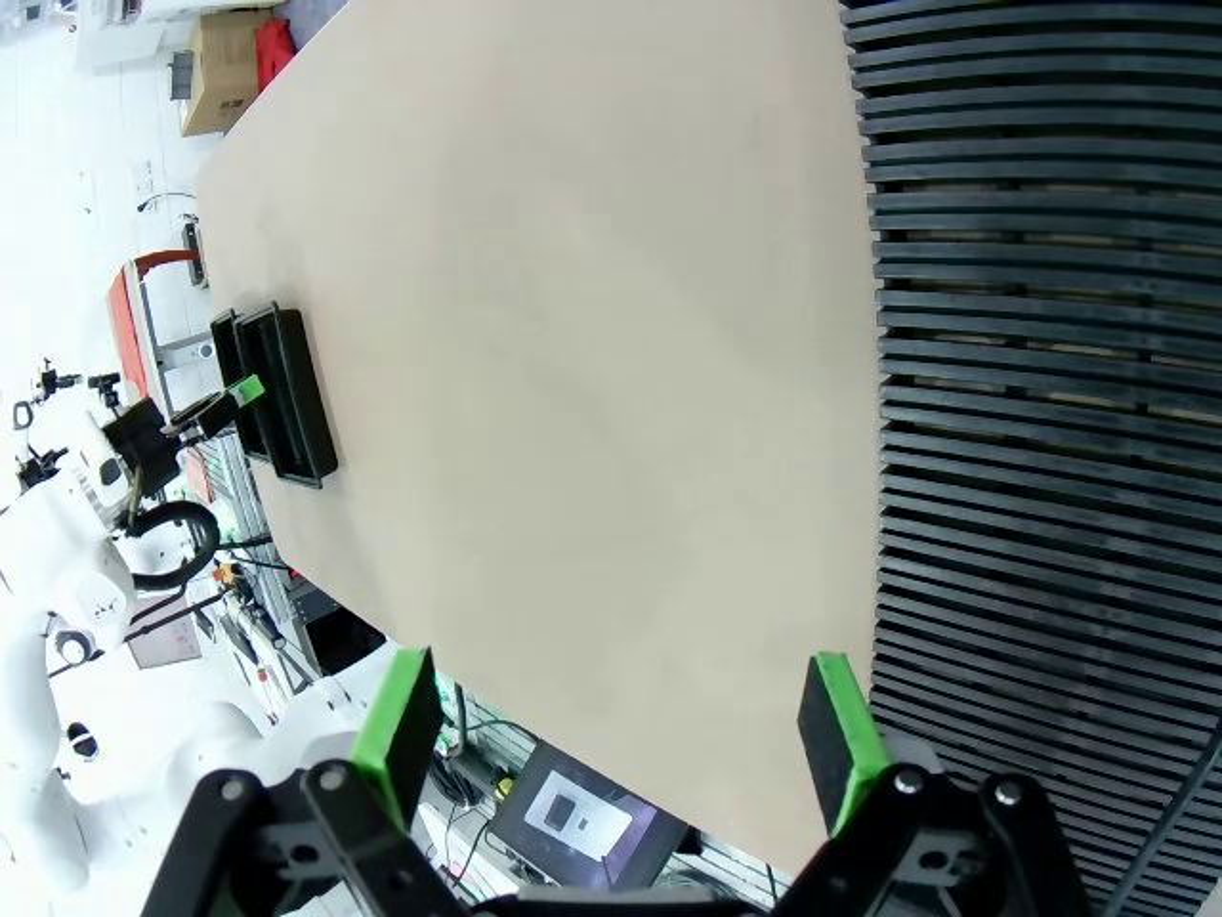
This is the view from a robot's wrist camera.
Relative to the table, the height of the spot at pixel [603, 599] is 0.0 cm.
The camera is 23.6 cm above the table.
